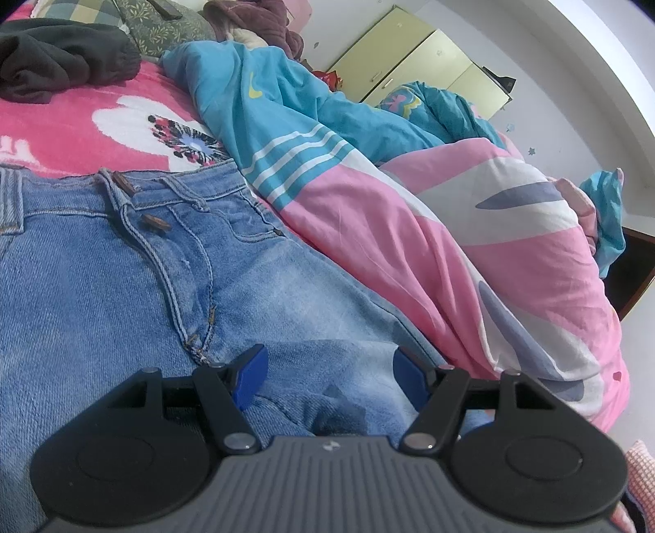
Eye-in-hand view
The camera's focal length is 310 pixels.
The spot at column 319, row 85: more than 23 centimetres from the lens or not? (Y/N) Y.
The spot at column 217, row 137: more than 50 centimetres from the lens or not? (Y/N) N.
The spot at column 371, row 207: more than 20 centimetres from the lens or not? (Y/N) Y.
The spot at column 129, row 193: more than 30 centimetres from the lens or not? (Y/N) N.
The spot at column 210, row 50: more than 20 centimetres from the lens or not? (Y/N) Y.
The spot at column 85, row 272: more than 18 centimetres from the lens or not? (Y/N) N.
